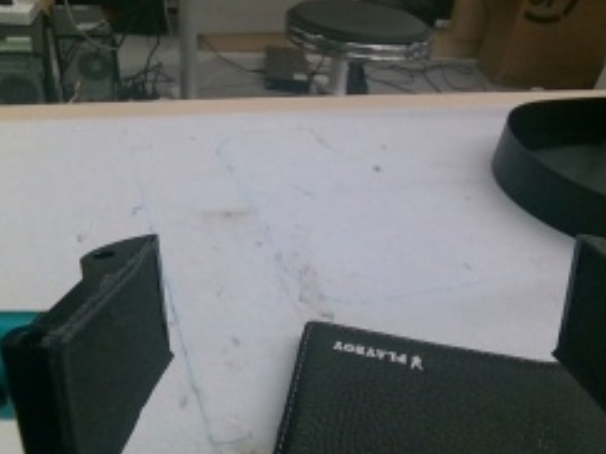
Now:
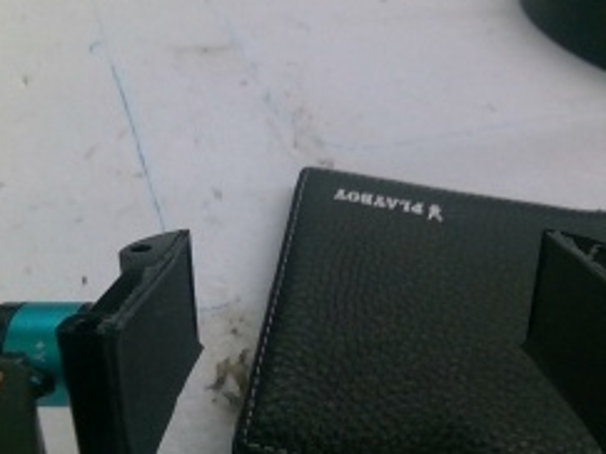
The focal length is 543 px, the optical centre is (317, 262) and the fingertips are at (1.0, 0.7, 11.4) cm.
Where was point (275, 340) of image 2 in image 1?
out of view
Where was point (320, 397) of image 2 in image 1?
out of view
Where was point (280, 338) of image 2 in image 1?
out of view
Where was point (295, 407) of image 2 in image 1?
out of view
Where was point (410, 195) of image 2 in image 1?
[396, 347]
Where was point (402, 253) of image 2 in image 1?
[389, 397]
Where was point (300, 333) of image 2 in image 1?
out of view
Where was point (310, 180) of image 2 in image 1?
[313, 332]
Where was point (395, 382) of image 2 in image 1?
out of view
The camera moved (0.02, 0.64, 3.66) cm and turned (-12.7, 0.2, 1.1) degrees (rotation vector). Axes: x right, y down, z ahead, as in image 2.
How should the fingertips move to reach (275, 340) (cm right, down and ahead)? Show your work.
Same point in image 1: out of view, so can't triangulate
Depth ≈ 14.0 cm
Right of the camera = (x - centre x) · depth / focal length = (275 - 317) · 14.0 / 543 = -1.1 cm
Down from the camera = (y - centre y) · depth / focal length = (340 - 262) · 14.0 / 543 = 2.0 cm
Offset = (right, down, depth) - fingertips = (-1.1, 2.0, 14.0) - (1.0, 0.7, 11.4) = (-2.1, 1.3, 2.6) cm
Between the fingers? no
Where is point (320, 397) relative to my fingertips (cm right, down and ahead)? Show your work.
Same point in image 1: out of view, so can't triangulate
Depth ≈ 13.0 cm
Right of the camera = (x - centre x) · depth / focal length = (320 - 317) · 13.0 / 543 = 0.1 cm
Down from the camera = (y - centre y) · depth / focal length = (397 - 262) · 13.0 / 543 = 3.2 cm
Offset = (right, down, depth) - fingertips = (0.1, 3.2, 13.0) - (1.0, 0.7, 11.4) = (-0.9, 2.5, 1.6) cm
Between the fingers? no
